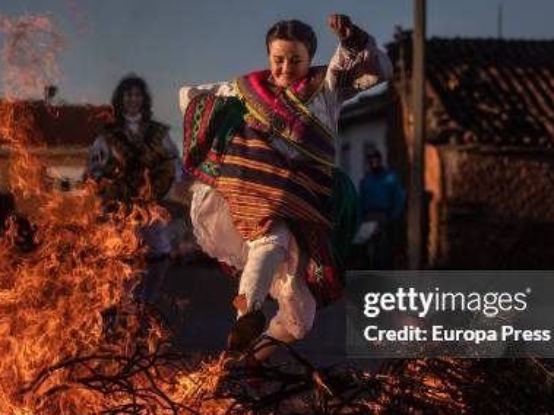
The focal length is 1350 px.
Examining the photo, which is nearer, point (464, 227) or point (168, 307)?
point (168, 307)

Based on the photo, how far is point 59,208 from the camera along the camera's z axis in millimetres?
6246

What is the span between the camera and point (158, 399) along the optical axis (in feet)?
17.4

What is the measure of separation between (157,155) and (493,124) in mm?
13284

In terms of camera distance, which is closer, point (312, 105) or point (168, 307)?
point (312, 105)

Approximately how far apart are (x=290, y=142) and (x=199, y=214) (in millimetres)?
803

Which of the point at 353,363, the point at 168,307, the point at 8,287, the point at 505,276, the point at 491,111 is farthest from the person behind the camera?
the point at 491,111

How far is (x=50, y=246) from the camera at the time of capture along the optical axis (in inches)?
229

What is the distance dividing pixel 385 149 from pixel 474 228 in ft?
27.0

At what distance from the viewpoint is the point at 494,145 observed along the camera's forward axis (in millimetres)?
21660

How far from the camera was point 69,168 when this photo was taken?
31.8 feet

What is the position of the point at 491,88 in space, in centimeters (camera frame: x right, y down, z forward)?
(387, -214, 2431)

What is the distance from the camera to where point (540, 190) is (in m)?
21.9

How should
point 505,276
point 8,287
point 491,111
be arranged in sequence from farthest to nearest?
point 491,111 → point 505,276 → point 8,287

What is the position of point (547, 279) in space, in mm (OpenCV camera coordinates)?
(3734, 999, 18635)

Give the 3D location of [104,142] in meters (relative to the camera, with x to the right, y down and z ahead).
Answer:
(-1.26, -0.47, 9.82)

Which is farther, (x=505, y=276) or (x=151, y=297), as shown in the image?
(x=505, y=276)

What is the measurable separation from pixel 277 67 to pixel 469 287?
954 cm

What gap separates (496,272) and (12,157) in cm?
1390

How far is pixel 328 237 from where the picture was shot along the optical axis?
7103 millimetres

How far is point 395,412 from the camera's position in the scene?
534cm

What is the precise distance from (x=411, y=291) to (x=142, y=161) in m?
4.83

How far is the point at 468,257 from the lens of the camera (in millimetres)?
21772
